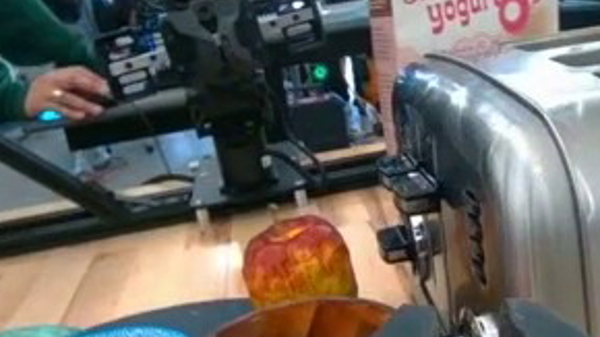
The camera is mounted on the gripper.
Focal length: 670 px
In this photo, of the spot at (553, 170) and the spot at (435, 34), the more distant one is the spot at (435, 34).
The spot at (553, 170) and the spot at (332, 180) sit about 0.54 m from each other.
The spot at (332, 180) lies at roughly 0.76 m from the camera.
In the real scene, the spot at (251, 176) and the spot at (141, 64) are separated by 0.19 m, point to point.
